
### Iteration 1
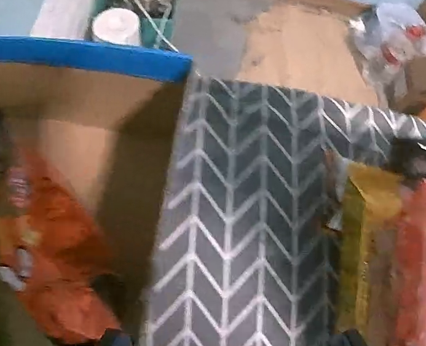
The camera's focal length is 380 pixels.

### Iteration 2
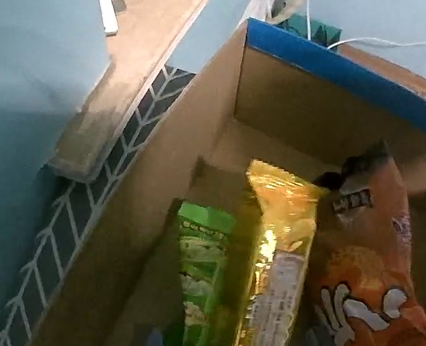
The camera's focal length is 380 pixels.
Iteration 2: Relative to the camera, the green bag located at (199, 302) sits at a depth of 19.6 centimetres.
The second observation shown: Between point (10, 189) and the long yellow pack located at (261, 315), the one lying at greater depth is point (10, 189).
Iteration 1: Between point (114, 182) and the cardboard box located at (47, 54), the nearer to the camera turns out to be the cardboard box located at (47, 54).
